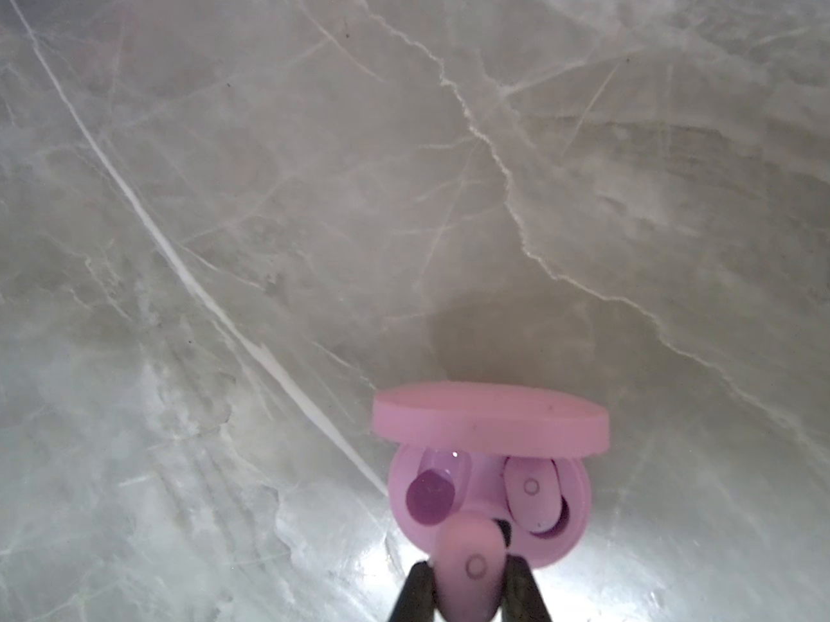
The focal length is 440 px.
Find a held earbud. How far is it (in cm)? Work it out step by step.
Location: (472, 598)
Edges: (431, 565), (503, 576)
Apparent span = √((503 - 431)² + (576 - 565)²) = 73 px
Physical span ≈ 1.4 cm
Distance = focal length · physical span / apparent span = 440 · 1.4 / 73 = 8.4 cm
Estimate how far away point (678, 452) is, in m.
0.138
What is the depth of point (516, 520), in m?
0.121
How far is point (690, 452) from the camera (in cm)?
13.7
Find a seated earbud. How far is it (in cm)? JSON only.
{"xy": [533, 500], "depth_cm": 11.8}
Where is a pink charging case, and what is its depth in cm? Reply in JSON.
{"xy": [576, 521], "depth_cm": 12.2}
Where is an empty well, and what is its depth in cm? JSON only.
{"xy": [431, 497], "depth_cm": 13.3}
